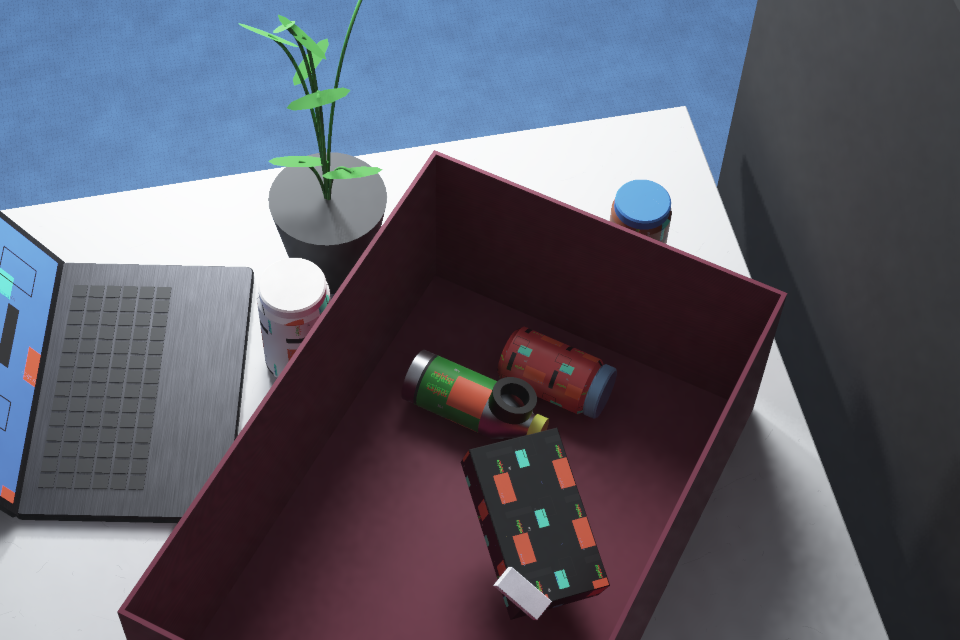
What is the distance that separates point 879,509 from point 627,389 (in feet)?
1.03

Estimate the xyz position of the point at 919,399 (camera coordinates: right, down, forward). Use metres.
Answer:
(0.449, 0.081, 1.767)

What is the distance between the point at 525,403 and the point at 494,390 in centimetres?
4.1

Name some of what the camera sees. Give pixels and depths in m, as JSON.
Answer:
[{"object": "box", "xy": [535, 517], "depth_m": 1.701}]

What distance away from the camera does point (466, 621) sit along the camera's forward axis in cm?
175.9

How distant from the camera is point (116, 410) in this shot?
1880mm

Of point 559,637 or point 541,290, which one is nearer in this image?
point 559,637

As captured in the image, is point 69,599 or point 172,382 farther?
point 172,382

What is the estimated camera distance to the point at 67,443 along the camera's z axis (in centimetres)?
185.5

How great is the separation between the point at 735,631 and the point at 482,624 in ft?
0.85

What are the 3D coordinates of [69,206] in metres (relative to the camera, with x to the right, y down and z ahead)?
(-0.487, -0.135, 2.054)

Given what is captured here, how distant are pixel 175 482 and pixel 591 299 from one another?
1.606 feet

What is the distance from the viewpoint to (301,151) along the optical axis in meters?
2.95

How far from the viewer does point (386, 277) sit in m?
1.84

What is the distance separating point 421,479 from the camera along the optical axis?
185.2 centimetres

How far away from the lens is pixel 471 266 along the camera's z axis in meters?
1.96

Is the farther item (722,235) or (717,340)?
(722,235)

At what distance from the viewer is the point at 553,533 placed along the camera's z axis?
1699 mm
